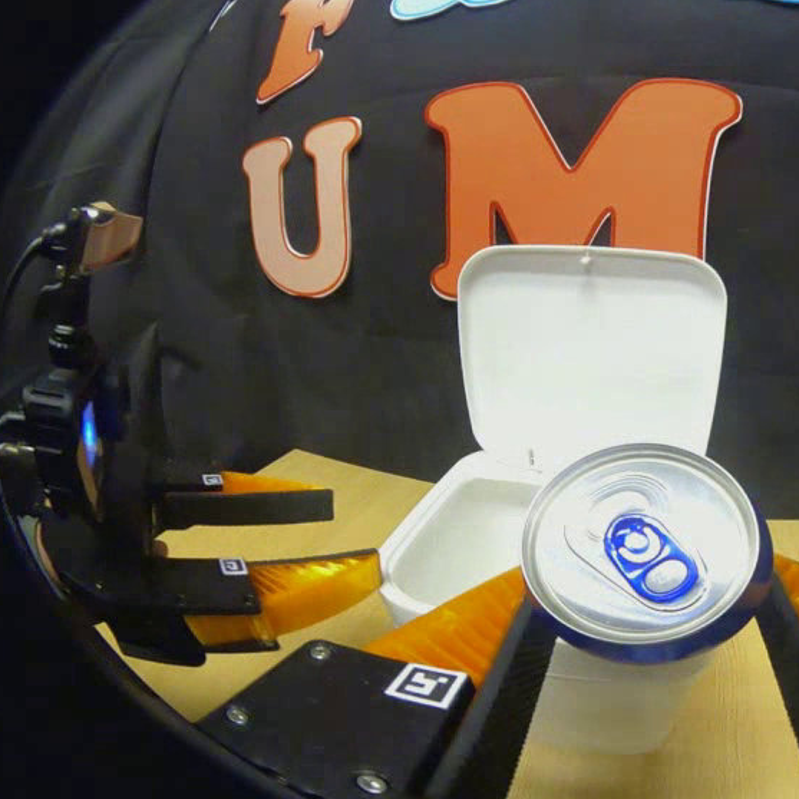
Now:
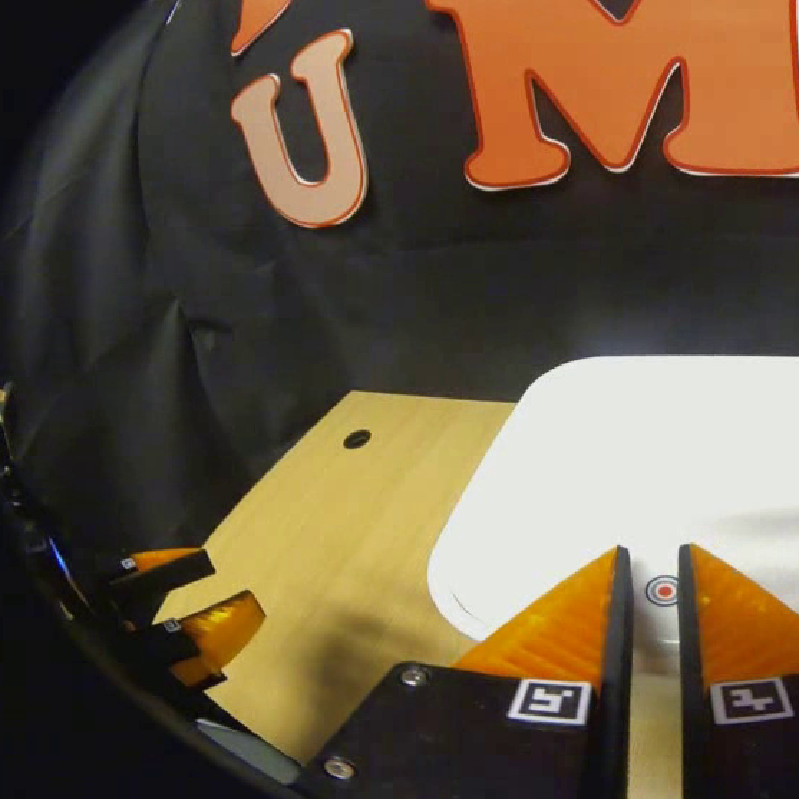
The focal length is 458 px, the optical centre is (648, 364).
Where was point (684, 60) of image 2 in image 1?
[615, 211]
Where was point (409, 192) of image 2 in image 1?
[382, 286]
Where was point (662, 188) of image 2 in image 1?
hidden
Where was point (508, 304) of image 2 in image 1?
[440, 401]
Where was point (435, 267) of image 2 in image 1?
[382, 357]
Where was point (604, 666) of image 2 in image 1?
on the gripper
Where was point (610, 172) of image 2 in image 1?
hidden
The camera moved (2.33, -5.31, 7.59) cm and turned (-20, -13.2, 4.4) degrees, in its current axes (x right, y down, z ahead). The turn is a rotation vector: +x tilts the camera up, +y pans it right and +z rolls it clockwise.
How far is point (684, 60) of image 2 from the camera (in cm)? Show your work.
Same point in image 1: (615, 211)
Lens distortion: too large to triangulate
Depth ~ 30.8 cm
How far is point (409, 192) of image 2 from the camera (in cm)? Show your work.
Same point in image 1: (382, 286)
Lens distortion: too large to triangulate
Depth ~ 43.7 cm
